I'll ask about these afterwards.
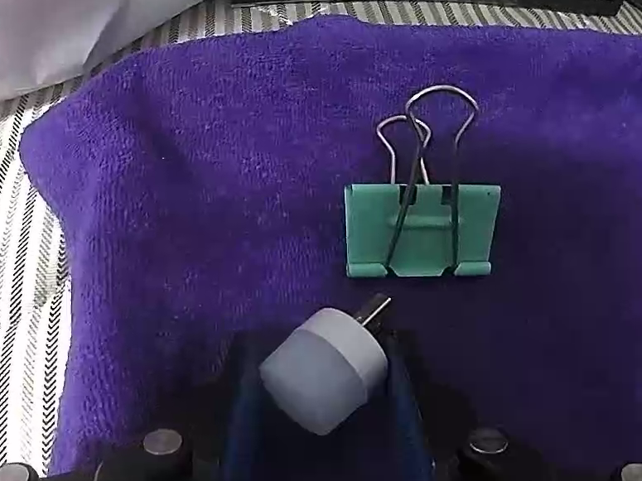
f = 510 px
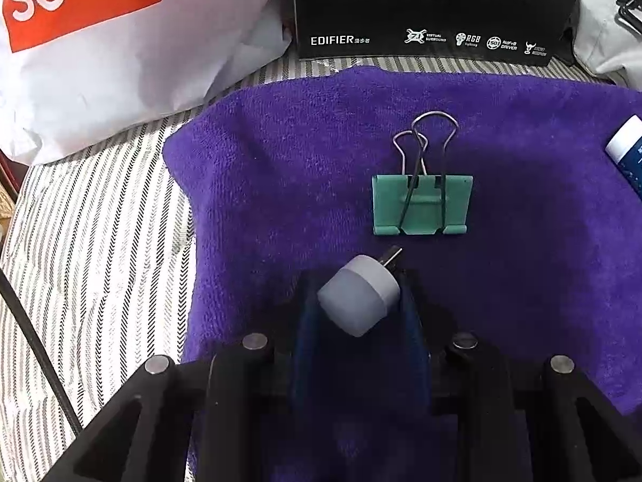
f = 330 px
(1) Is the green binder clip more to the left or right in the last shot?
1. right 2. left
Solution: 1.
